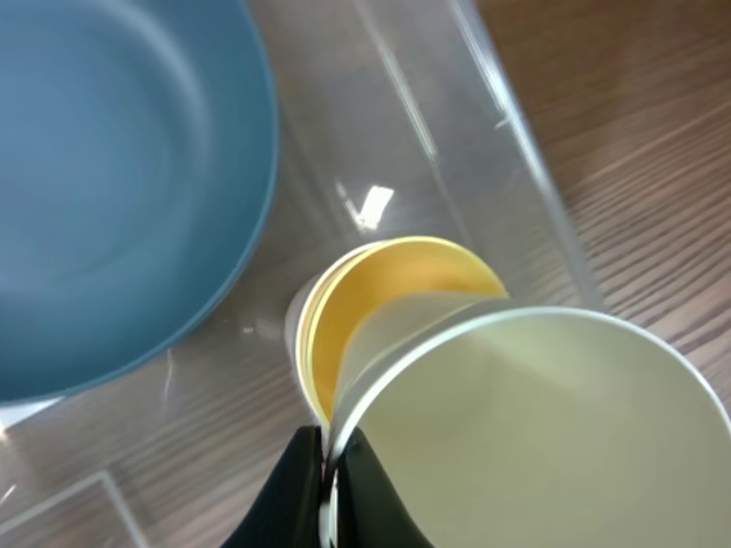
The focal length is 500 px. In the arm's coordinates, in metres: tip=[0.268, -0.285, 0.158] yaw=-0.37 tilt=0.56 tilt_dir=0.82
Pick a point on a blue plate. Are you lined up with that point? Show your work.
Blue plate: pixel (61, 121)
Going straight down, the gripper lands at: (259, 360)
Offset right in the image ~ -0.092 m
Offset up in the image ~ 0.109 m
Image right, in the arm's axes = (cos(yaw), sin(yaw)) = (cos(-0.37), sin(-0.37)) = (0.932, -0.362)
Image up, in the arm's axes = (-sin(yaw), cos(yaw)) = (0.362, 0.932)
Move = offset right * image right + offset up * image up = -0.092 * (0.932, -0.362) + 0.109 * (0.362, 0.932) = (-0.046, 0.135) m
New position = tip + move = (0.268, -0.285) + (-0.046, 0.135) = (0.222, -0.150) m
Length of the move = sqrt((-0.046)**2 + 0.135**2) = 0.143 m
Lined up (within 0.02 m)? 0.143 >= 0.02, so no
